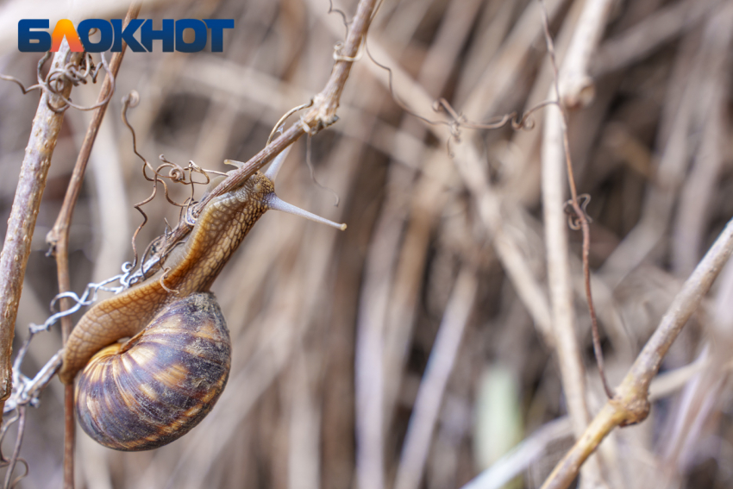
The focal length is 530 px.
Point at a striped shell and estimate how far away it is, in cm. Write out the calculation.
Pixel: (157, 378)
Endpoints: (91, 436), (222, 319)
Apparent span = sqrt((222 - 91)^2 + (436 - 319)^2) = 176 px
True span ≈ 2.8 cm
Depth = focal length * true span / apparent span = 530 * 2.8 / 176 = 8.4 cm
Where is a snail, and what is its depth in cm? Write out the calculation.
Pixel: (165, 331)
Endpoints: (97, 440), (286, 150)
Apparent span = sqrt((286 - 97)^2 + (440 - 150)^2) = 346 px
True span ≈ 5.7 cm
Depth = focal length * true span / apparent span = 530 * 5.7 / 346 = 8.7 cm
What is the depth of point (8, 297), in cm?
7.8
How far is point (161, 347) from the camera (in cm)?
8.4
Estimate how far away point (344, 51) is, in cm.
7.7
